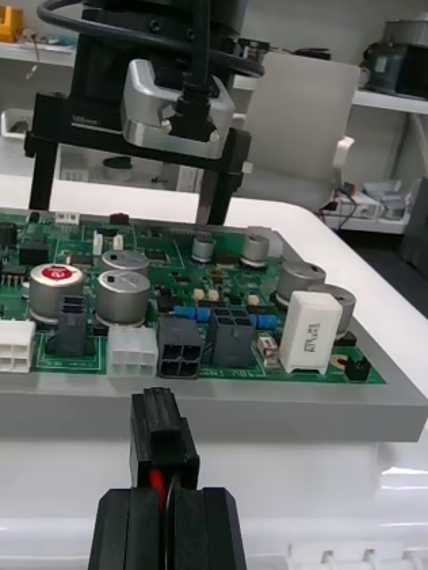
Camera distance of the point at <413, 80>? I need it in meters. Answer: Around 2.757 meters.
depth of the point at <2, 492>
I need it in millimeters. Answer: Maybe 156 millimeters.
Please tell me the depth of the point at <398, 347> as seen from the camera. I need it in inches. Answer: The depth is 21.0 inches.
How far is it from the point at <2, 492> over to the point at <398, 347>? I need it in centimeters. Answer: About 44.8 centimeters.
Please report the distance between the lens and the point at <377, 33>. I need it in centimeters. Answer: Roughly 297.8 centimeters.
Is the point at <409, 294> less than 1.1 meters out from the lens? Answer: no
